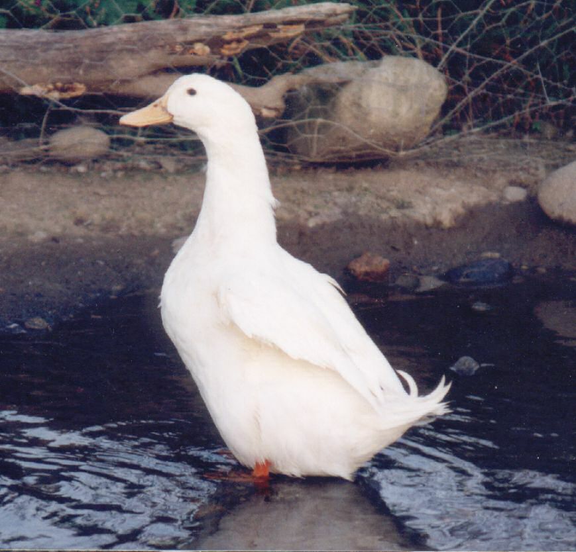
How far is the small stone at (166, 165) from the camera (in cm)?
632.0
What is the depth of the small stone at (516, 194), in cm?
638.3
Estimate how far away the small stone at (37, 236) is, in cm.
543.4
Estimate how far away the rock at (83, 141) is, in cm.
609.0
